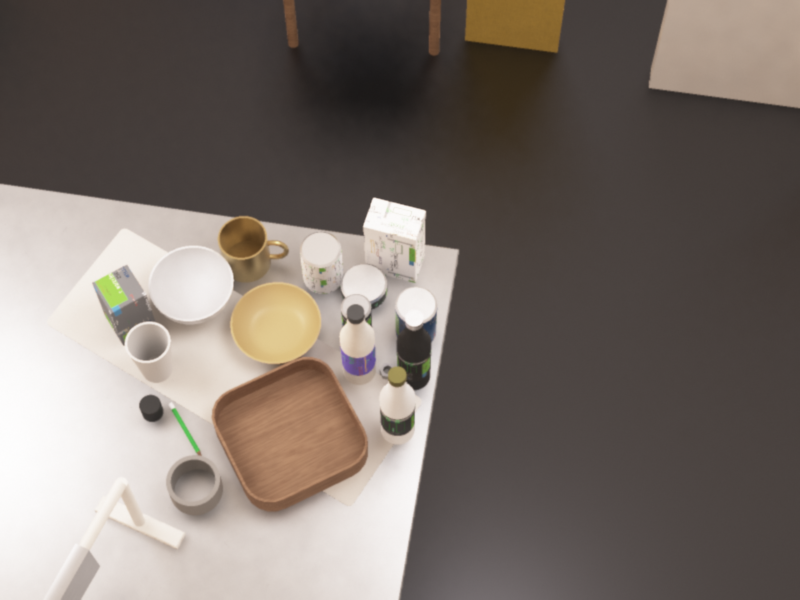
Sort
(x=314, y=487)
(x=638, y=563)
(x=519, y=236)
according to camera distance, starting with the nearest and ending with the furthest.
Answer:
(x=314, y=487) < (x=638, y=563) < (x=519, y=236)

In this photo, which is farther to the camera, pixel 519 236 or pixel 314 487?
pixel 519 236

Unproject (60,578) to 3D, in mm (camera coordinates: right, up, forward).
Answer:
(-523, -429, 2346)

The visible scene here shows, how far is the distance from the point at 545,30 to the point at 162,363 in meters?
1.777

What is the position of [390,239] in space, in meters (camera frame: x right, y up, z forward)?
(-0.017, 0.107, 2.693)

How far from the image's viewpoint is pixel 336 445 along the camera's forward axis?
2.662 m

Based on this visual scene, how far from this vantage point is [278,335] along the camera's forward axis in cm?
275.9

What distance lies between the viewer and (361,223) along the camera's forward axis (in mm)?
3851

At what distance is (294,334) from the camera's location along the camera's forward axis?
2.760 m

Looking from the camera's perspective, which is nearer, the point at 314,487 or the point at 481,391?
the point at 314,487

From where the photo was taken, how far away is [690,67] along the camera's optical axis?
3924mm

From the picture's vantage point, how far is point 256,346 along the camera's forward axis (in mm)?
2746

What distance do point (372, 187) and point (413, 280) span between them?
112.7cm

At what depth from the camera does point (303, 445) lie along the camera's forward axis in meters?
2.663

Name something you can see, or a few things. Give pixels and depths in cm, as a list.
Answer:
- bottle (415,351): 258.1 cm
- pen (185,429): 267.4 cm

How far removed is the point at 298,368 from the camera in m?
2.716

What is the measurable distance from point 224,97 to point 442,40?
23.91 inches

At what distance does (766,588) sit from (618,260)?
883 millimetres
